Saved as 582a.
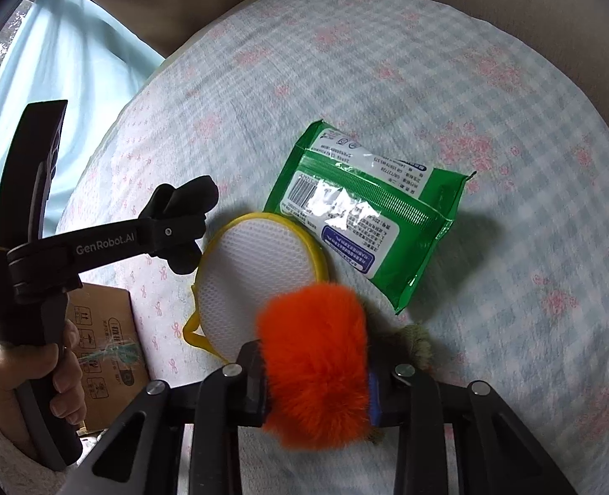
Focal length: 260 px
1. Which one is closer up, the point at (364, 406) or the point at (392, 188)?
point at (364, 406)
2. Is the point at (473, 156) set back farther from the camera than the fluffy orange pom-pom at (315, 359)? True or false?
True
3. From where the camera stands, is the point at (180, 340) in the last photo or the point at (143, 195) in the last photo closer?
point at (180, 340) in the last photo
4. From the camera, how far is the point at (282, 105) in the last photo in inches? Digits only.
8.2
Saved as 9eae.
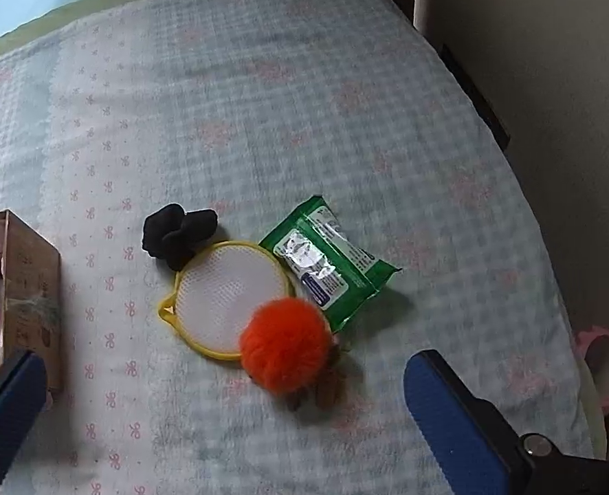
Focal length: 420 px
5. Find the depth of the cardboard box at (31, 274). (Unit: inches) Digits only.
13.8
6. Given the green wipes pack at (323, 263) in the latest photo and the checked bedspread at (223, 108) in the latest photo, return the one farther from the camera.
checked bedspread
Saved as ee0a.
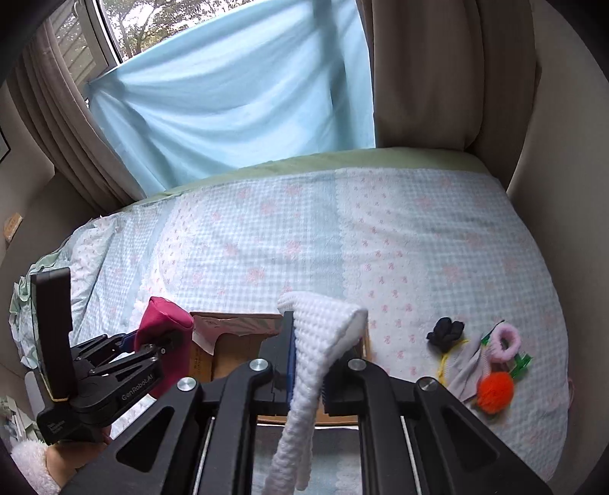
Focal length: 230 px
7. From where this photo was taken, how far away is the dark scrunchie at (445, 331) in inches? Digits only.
13.2
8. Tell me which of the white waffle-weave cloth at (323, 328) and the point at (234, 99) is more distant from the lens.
point at (234, 99)
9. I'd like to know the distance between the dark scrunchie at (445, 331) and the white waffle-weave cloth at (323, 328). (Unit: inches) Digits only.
13.7
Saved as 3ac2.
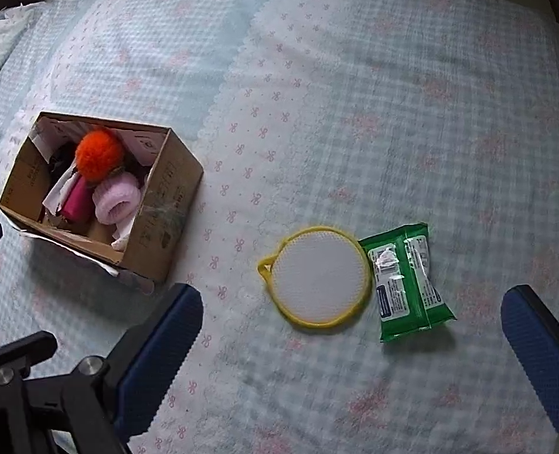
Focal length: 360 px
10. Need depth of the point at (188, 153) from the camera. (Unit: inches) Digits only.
17.5
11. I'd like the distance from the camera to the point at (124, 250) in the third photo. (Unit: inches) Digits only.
28.2
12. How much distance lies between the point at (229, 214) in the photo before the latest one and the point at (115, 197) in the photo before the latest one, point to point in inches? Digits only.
34.1
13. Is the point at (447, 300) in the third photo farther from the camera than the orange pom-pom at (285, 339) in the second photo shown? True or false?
True
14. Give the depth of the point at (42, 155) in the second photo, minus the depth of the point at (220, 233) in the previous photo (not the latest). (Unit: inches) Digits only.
-5.8
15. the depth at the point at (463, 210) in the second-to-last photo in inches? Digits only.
19.3
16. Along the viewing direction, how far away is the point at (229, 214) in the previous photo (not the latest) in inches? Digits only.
26.0
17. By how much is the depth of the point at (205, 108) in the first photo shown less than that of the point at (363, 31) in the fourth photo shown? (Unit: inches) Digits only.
8.9
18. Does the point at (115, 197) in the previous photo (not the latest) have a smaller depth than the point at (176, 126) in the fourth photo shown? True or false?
False
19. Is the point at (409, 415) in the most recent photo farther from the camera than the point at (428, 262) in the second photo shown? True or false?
False
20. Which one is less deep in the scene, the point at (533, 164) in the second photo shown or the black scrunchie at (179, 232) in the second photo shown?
black scrunchie at (179, 232) in the second photo shown
